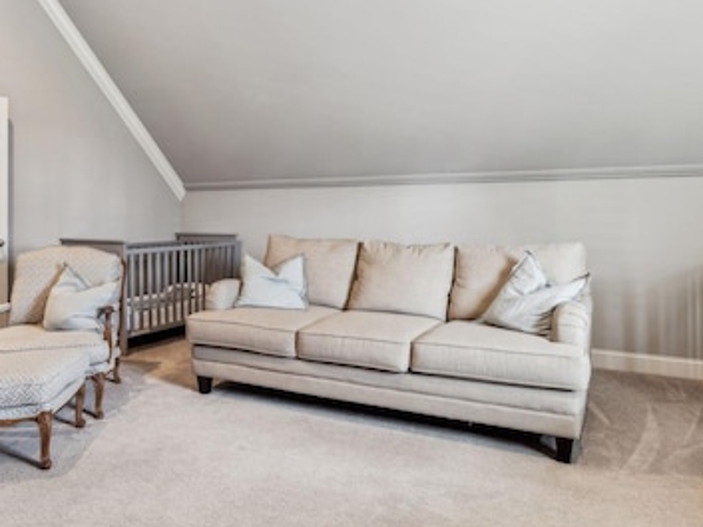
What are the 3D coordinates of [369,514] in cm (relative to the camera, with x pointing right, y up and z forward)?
(6, -94, 222)

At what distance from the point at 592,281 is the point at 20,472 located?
145 inches

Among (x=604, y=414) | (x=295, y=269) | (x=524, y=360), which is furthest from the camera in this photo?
(x=295, y=269)

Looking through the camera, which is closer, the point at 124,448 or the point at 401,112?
the point at 124,448

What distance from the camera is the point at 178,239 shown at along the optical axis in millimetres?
5722

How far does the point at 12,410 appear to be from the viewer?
247 centimetres

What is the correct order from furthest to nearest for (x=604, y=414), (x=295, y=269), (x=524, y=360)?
(x=295, y=269), (x=604, y=414), (x=524, y=360)

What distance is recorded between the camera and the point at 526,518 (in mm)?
2205

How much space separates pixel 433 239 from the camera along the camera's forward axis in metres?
4.65

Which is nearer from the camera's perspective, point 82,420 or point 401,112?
point 82,420

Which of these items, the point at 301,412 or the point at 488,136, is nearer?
the point at 301,412

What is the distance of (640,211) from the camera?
4.00 metres

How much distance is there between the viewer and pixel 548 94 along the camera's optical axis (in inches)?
142

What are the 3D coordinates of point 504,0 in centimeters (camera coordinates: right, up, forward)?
(88, 153, 312)

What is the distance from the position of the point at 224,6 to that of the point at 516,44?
1983 millimetres

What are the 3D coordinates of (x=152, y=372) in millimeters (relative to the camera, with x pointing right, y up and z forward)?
(-1422, -760, 4003)

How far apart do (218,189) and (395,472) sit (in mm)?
3792

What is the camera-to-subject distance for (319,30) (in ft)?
11.9

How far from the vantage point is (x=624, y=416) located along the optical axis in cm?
323

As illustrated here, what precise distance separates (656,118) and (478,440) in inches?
91.2

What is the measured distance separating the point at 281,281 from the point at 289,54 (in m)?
1.63

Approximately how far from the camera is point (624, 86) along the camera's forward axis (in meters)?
3.42

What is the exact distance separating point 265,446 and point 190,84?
301 centimetres
